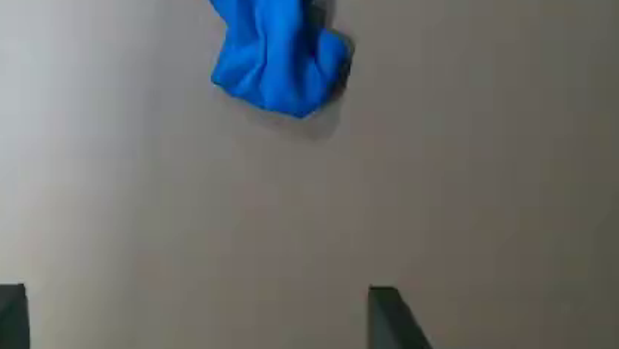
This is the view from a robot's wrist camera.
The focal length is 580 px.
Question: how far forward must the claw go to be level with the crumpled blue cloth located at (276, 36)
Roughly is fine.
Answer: 37 centimetres

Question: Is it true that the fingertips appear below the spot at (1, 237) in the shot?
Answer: yes

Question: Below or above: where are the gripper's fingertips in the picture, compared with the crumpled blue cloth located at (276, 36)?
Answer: below

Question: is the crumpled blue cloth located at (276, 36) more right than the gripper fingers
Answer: yes

